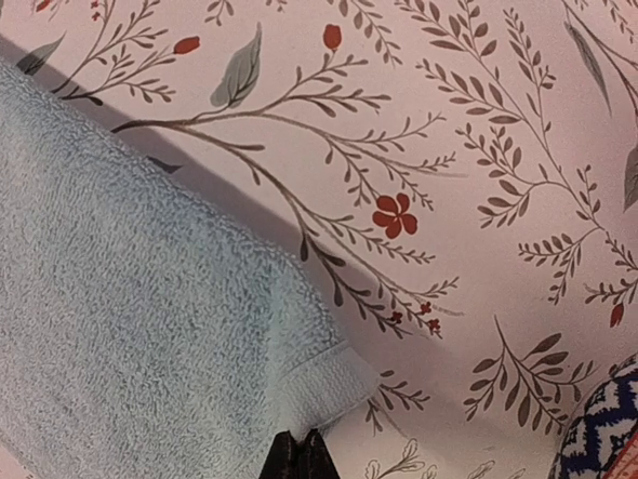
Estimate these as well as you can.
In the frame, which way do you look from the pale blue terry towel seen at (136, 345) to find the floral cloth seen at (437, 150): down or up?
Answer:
Up.
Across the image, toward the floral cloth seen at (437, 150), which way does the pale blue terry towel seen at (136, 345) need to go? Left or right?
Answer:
Right.
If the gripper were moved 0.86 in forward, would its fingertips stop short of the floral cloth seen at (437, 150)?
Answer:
Yes.
